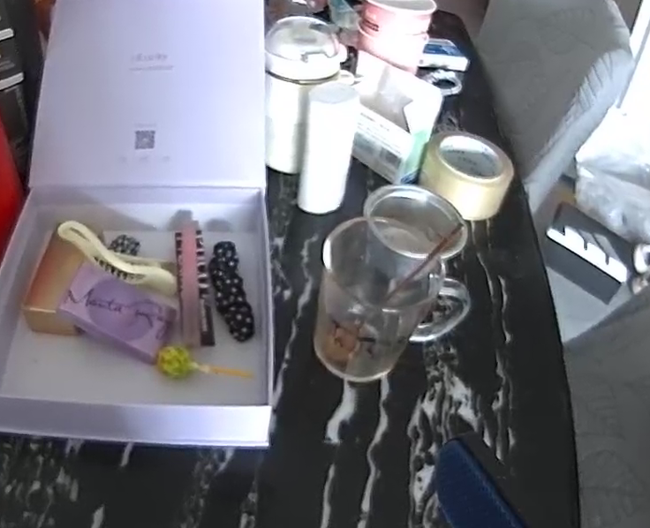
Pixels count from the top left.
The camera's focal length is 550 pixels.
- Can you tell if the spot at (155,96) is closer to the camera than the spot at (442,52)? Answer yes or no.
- Yes.
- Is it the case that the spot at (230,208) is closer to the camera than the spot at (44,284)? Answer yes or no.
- No.
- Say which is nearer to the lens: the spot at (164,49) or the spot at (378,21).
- The spot at (164,49).
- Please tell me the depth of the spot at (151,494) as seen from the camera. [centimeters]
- 34.6 centimeters.
